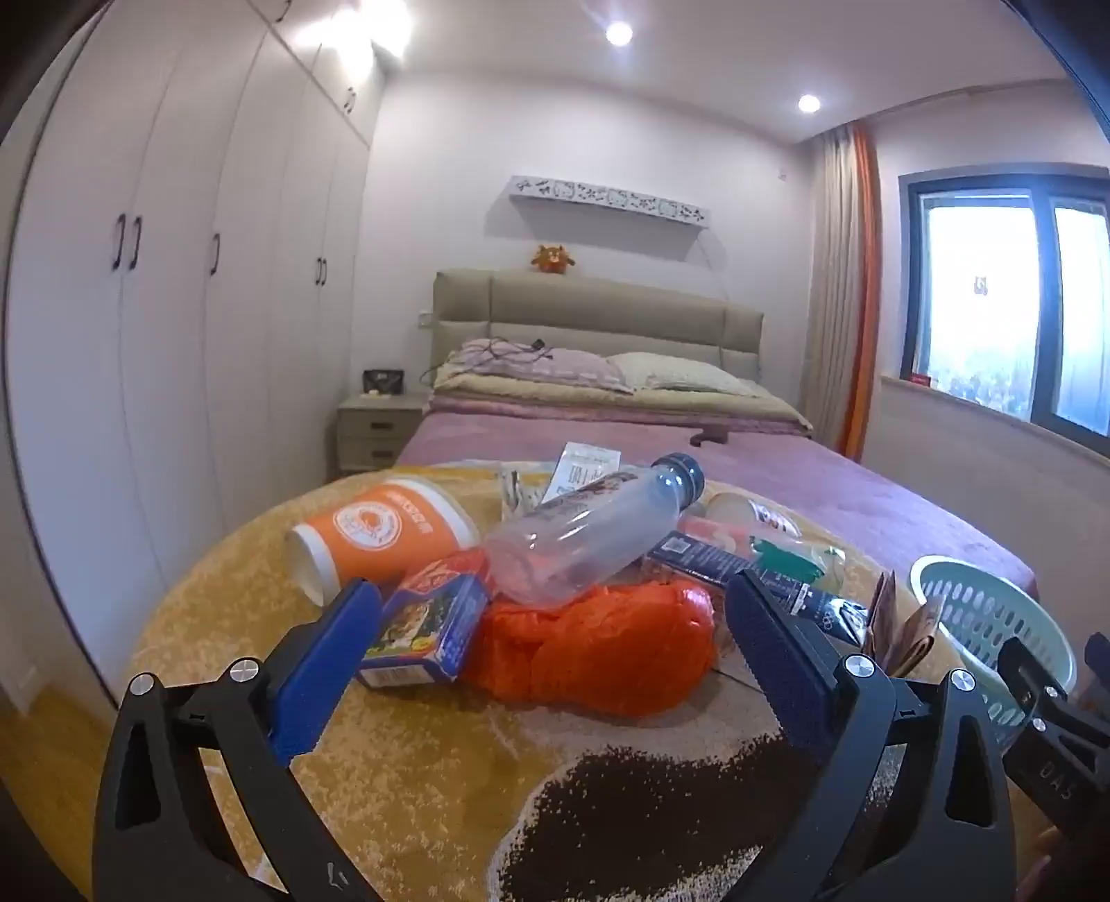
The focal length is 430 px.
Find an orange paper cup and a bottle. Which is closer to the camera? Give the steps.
Orange paper cup: pixel (406, 524), depth: about 26.4 cm
Bottle: pixel (583, 537), depth: about 21.8 cm
Comparison: 21.8 < 26.4
Closer to the camera: bottle
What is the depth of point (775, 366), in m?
2.49
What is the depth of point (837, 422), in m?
2.10
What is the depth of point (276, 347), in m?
1.30
